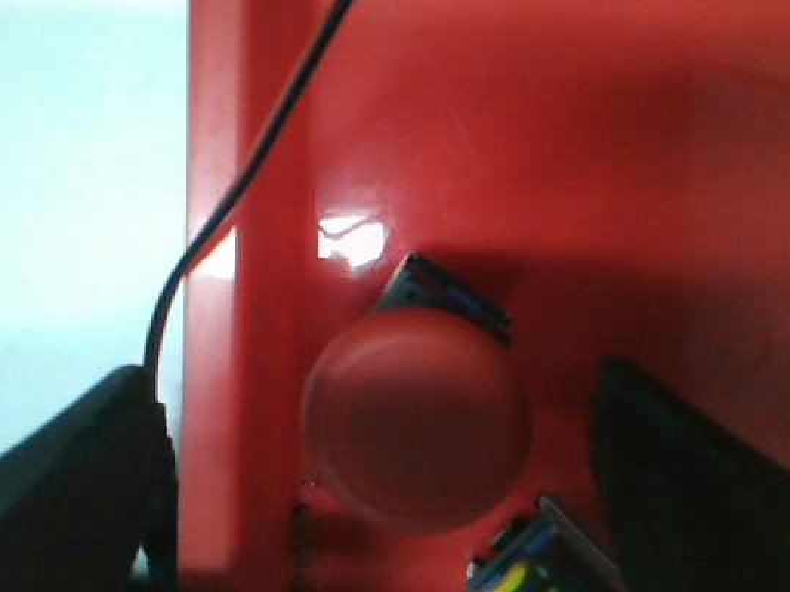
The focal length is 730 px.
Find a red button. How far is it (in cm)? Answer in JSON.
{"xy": [416, 437], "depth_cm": 11.8}
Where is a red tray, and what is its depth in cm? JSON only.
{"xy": [613, 104], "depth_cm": 18.8}
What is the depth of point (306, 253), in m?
0.19
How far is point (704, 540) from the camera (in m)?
0.08
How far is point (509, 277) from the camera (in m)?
0.19
